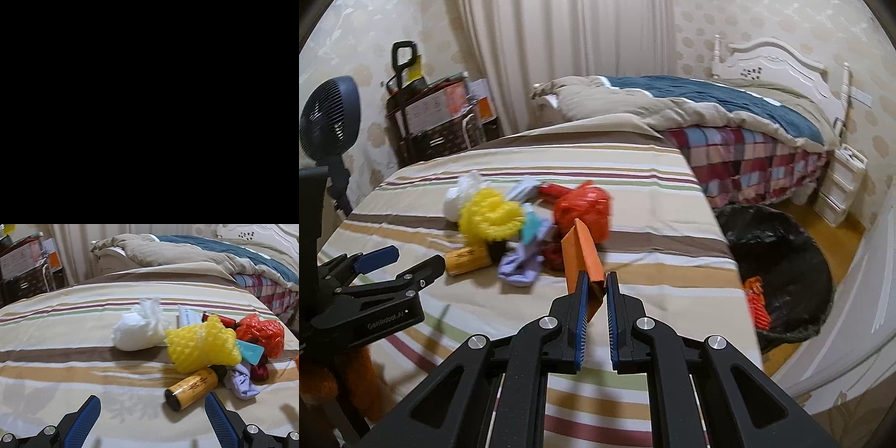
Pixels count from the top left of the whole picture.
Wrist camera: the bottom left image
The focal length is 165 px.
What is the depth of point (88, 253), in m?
1.535
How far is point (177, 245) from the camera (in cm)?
59.4
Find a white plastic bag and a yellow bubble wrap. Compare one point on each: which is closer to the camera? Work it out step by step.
White plastic bag: pixel (135, 330), depth ≈ 17.4 cm
Yellow bubble wrap: pixel (201, 345), depth ≈ 14.8 cm
Comparison: 14.8 < 17.4
Closer: yellow bubble wrap
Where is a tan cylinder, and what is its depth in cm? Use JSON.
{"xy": [190, 389], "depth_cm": 13.9}
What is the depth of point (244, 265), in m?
0.509
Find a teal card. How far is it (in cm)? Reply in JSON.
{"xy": [251, 352], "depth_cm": 15.7}
